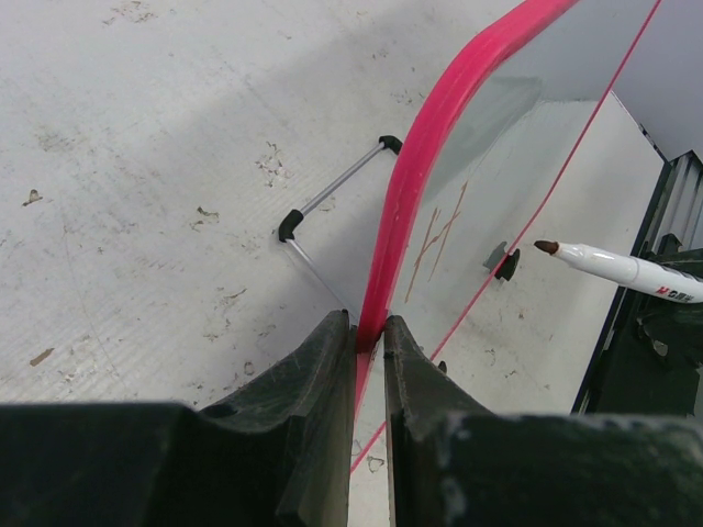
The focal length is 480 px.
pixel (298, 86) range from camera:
0.399 meters
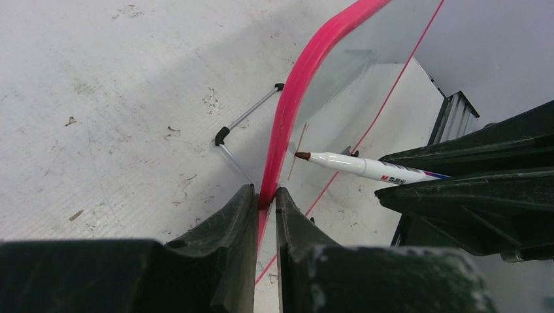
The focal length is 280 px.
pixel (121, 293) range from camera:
0.031 meters
